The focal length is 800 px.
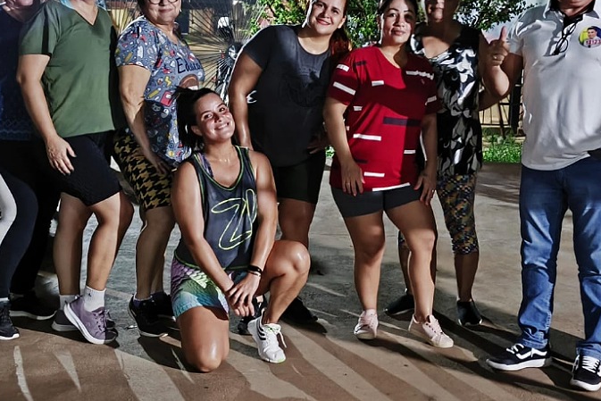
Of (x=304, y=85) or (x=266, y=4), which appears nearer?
(x=304, y=85)

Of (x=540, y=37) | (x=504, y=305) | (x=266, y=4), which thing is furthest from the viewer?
(x=266, y=4)

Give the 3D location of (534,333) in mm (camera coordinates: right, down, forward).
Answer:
(982, 558, 3384)

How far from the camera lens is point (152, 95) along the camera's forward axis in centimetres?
348

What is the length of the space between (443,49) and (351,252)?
215 centimetres

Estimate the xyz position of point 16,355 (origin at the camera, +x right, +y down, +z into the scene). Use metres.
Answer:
(-1.19, 0.65, 3.39)

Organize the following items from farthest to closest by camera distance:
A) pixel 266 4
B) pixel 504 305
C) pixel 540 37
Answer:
pixel 266 4, pixel 504 305, pixel 540 37

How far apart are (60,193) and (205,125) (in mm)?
895

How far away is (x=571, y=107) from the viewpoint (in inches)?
121

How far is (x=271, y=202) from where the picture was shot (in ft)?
11.2

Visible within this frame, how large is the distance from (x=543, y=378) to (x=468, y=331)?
61cm

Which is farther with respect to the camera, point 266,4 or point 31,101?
point 266,4

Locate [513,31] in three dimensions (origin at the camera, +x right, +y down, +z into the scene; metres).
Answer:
(0.88, -0.70, 3.29)

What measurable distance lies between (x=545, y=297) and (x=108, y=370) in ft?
5.94

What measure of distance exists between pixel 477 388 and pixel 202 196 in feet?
4.37

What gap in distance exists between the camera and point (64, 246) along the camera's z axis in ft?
11.8

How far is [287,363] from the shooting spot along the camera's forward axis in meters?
3.40

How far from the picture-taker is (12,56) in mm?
3517

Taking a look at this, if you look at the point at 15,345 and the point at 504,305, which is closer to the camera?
the point at 15,345

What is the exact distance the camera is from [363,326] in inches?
145

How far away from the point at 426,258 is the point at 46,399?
1.67 m

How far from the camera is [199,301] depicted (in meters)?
3.27

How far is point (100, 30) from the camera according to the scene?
11.3 ft
